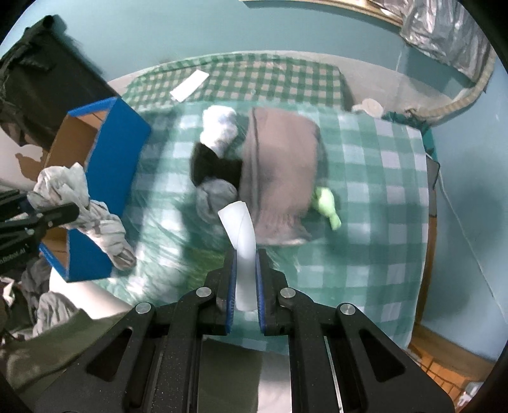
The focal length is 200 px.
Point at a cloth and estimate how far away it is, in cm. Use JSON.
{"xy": [281, 141], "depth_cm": 23.4}
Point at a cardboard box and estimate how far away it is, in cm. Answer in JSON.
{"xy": [103, 135], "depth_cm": 22.5}
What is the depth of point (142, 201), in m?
0.305
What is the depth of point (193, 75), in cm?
77.7
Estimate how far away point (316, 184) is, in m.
0.261
